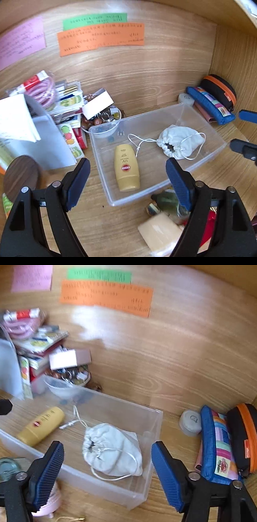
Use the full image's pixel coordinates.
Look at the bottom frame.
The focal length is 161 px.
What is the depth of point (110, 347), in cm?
35.3
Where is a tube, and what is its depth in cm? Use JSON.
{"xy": [41, 426], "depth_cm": 28.1}
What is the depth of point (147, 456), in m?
0.236
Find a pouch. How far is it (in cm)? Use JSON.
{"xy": [111, 452], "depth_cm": 24.2}
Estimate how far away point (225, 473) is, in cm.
20.9
